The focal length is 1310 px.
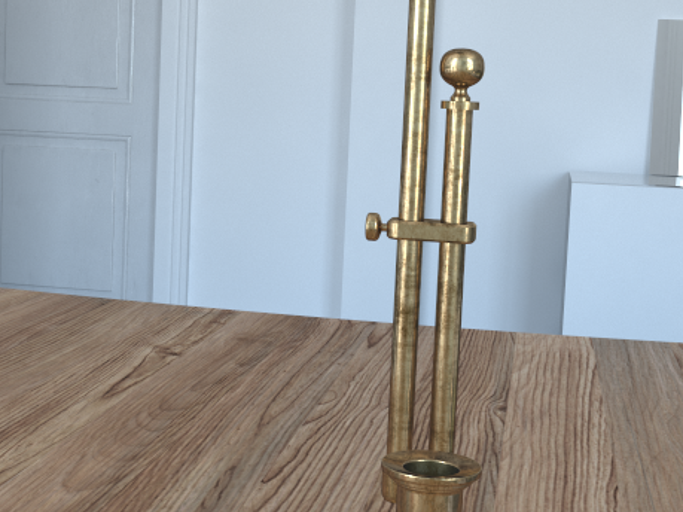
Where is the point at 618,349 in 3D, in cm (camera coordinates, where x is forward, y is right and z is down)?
(146, 30, 10)

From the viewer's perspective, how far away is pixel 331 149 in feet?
14.8

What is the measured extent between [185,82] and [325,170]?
22.8 inches

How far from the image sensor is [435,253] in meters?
4.50

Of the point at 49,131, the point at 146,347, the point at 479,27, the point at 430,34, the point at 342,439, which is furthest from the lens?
the point at 49,131

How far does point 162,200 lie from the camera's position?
15.1 feet

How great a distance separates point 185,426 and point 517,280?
3.49 meters

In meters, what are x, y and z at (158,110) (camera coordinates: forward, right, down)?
(4.56, -0.64, -0.51)

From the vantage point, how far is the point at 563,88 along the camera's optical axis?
437cm

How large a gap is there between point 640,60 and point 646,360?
3.09 meters

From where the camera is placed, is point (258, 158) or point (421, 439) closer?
point (421, 439)

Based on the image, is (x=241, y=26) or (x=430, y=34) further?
(x=241, y=26)

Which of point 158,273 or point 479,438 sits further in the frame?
point 158,273

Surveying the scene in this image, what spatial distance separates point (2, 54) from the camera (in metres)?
4.72

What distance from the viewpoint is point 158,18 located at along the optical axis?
4.60m

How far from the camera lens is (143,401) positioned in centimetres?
112

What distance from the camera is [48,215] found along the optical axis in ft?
15.6

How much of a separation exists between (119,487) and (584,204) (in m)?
3.10

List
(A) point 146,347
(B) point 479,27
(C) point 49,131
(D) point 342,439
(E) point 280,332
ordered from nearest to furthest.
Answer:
(D) point 342,439 → (A) point 146,347 → (E) point 280,332 → (B) point 479,27 → (C) point 49,131

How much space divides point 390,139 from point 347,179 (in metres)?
0.19

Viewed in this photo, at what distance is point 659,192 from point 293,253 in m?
1.33

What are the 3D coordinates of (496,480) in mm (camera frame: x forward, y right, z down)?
(952, 110, 160)

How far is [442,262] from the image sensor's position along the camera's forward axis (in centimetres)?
56
